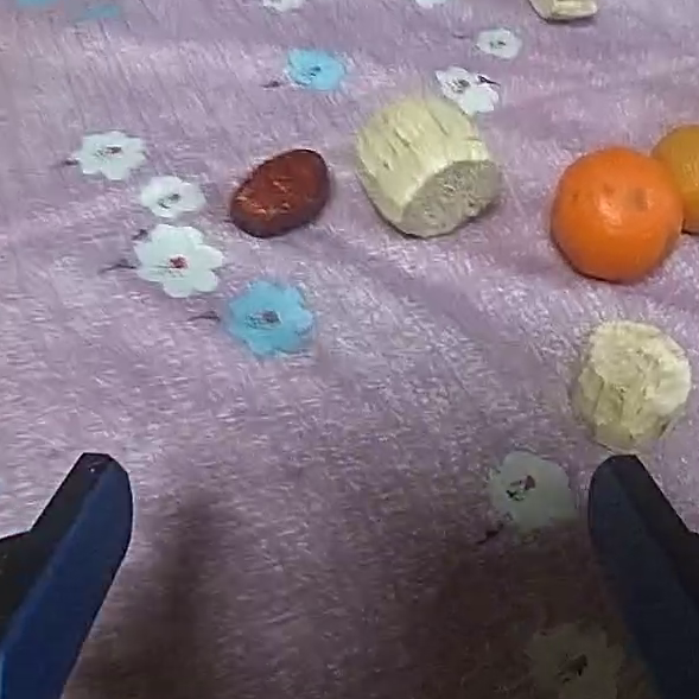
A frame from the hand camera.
(1) I'd like the distance from the camera to the wrinkled red date at (285, 190). Answer in m. Leave out the unit.
Solution: 0.180
(2) The wrinkled red date at (285, 190) length? Answer in m. Leave out the unit.
Solution: 0.027
(3) check: width of the wrinkled red date at (285, 190) < 0.008m? True or false?
Solution: False.
